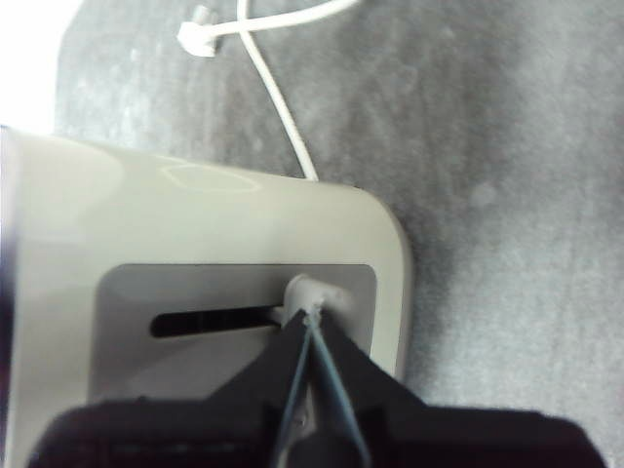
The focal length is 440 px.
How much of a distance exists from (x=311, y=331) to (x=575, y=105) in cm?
14.2

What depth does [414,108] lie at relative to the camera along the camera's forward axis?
23.0 centimetres

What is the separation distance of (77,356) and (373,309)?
11.2cm

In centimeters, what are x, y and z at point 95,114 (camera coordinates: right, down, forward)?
(-33.5, -17.6, 65.9)

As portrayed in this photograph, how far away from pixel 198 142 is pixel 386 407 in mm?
390

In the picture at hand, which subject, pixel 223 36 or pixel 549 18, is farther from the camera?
pixel 223 36

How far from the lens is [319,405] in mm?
109

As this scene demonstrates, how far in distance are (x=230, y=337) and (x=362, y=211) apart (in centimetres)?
8.8

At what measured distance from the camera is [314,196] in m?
0.185

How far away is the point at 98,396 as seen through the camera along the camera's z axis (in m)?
0.115

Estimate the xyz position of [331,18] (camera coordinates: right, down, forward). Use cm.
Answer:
(0.8, -13.6, 28.0)

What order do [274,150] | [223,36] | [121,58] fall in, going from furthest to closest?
[121,58] → [223,36] → [274,150]

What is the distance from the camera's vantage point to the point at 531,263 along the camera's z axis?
184mm

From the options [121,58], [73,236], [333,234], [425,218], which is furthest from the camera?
[121,58]

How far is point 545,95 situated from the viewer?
183mm

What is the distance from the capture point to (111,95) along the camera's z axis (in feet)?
1.990

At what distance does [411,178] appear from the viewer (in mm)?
229

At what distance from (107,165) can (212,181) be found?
3.4 centimetres

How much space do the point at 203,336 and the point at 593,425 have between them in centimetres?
14.8

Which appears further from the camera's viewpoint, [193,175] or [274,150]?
[274,150]

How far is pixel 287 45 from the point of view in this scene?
31.4cm

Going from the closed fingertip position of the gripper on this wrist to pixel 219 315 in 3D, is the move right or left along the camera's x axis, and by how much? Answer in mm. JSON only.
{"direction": "left", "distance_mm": 32}

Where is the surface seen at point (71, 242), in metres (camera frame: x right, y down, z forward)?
(-0.061, 0.002, 0.110)

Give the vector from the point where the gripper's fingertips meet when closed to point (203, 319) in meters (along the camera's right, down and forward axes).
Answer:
(-0.036, 0.001, 0.002)

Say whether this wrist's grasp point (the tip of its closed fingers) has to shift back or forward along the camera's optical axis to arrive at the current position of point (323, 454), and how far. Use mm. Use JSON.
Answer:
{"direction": "back", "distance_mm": 30}

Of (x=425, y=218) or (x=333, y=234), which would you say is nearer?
(x=333, y=234)

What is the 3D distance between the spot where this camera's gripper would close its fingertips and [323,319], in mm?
14
